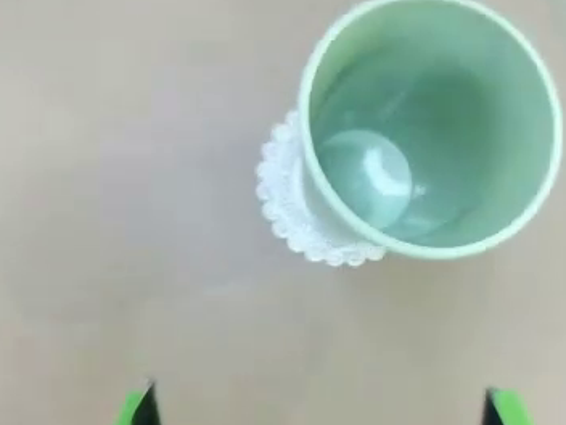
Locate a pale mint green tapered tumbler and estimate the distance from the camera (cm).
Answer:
(430, 124), 27.9 cm

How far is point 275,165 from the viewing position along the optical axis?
0.332m

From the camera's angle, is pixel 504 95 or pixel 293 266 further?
pixel 293 266

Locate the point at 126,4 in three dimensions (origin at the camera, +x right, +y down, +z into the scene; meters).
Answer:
(-0.097, -0.129, 0.338)

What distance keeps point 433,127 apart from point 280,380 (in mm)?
164

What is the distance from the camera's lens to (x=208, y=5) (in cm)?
33.9

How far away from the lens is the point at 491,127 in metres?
0.222

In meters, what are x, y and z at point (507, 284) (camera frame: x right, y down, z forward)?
(0.135, 0.042, 0.332)

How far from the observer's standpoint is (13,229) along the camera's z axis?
32.5 cm

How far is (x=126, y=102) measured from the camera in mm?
333

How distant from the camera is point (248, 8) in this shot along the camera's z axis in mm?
339

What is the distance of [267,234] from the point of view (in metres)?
0.329

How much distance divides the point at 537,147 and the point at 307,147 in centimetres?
8.2

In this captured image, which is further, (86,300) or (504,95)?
(86,300)

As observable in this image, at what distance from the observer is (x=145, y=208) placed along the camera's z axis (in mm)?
329

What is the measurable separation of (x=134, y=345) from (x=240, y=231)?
0.296 feet

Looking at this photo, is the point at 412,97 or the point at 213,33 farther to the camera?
the point at 213,33

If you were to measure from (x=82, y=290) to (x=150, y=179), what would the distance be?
0.076 m
